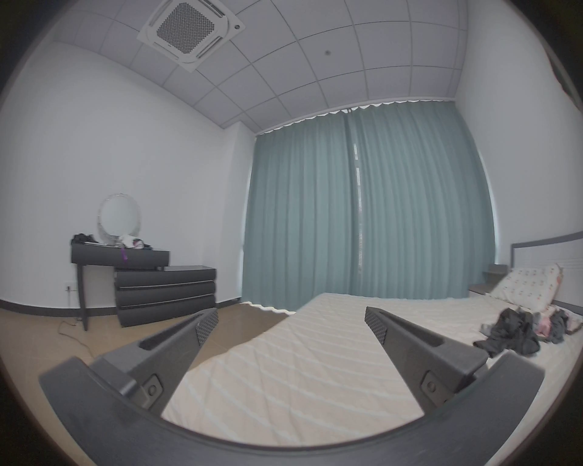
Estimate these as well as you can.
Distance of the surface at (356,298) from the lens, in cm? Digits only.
132

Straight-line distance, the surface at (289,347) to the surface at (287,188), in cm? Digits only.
194

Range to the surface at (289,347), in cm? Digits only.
58

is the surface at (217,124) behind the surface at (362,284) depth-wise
yes

